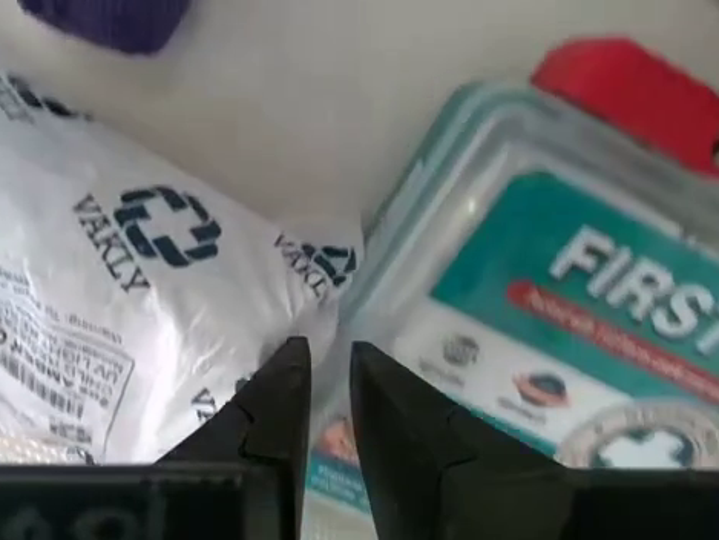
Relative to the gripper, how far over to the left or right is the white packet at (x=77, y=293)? Probably 5.9 cm to the left.
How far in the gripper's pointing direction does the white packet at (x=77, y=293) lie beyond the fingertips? Around 1.0 cm to go.
